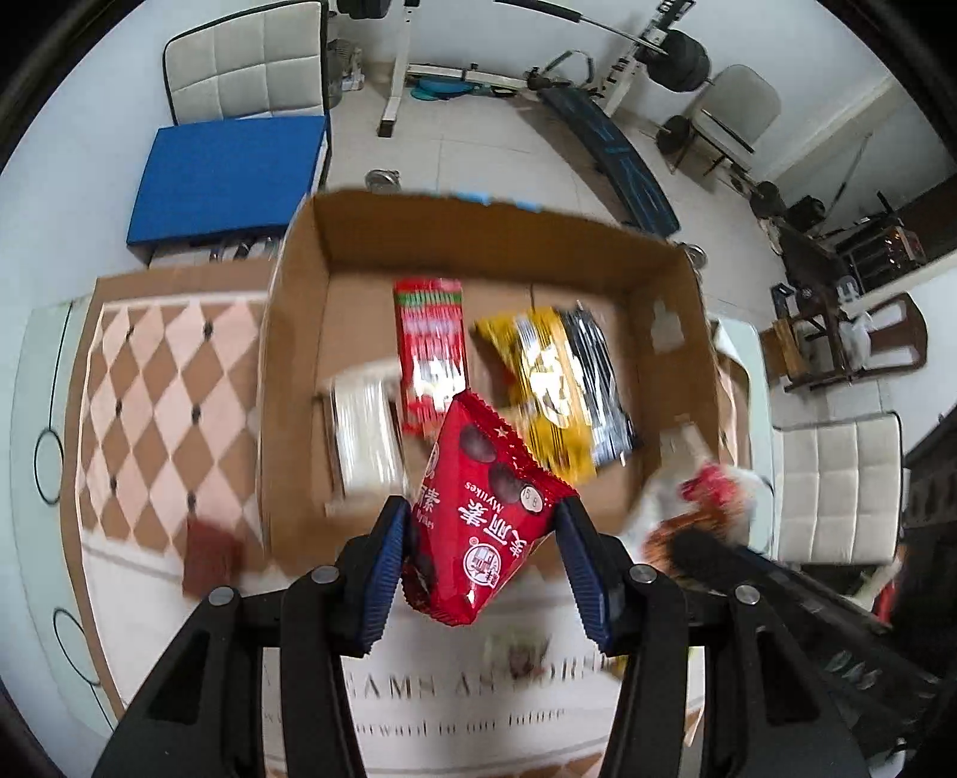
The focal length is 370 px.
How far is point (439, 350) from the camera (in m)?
0.290
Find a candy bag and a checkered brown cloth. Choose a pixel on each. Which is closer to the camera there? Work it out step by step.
Candy bag: at (483, 506), depth ≈ 10.4 cm
Checkered brown cloth: at (171, 419), depth ≈ 23.7 cm
Depths: 10.4 < 23.7
Closer to the camera: candy bag
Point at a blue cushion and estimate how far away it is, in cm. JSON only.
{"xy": [214, 179], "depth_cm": 44.6}
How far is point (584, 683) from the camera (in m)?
0.275
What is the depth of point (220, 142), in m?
0.432
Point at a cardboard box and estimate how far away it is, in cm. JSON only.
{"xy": [330, 317], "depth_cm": 28.0}
